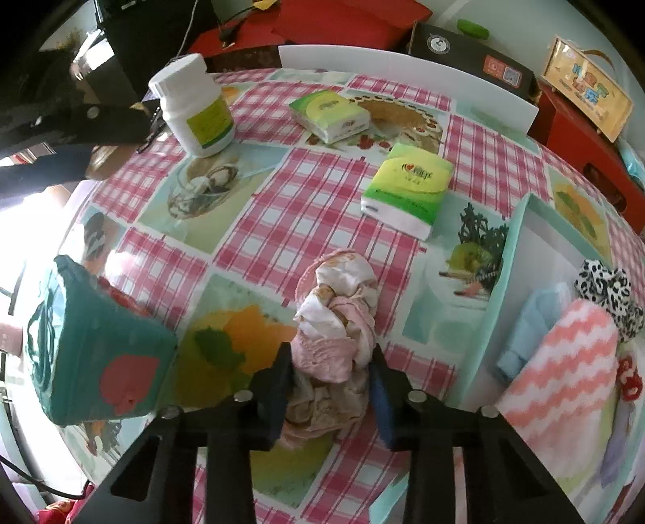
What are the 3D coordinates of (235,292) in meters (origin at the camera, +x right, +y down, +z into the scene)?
(-0.056, 0.006, 0.146)

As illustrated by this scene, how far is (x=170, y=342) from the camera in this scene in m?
0.131

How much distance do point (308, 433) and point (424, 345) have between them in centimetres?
7.7

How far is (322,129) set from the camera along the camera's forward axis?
0.173 m

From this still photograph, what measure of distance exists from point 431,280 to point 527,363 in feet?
0.251

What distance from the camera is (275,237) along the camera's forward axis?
158 mm

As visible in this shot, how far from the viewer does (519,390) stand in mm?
85

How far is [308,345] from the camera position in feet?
0.336

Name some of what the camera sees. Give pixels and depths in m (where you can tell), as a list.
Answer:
- teal tray (506, 258)
- crumpled pink cloth (337, 322): 0.104 m

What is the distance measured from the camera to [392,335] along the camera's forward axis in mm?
131

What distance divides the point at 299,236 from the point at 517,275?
0.499 feet

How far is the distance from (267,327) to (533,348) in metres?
0.154

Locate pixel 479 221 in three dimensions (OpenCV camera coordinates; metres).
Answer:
(0.112, -0.046, 0.154)

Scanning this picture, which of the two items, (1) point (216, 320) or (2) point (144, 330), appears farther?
(1) point (216, 320)

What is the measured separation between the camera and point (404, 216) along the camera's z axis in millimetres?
137

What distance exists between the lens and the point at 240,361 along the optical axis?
0.131 meters

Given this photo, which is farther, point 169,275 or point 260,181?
point 260,181

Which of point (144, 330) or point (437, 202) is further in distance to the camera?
point (437, 202)
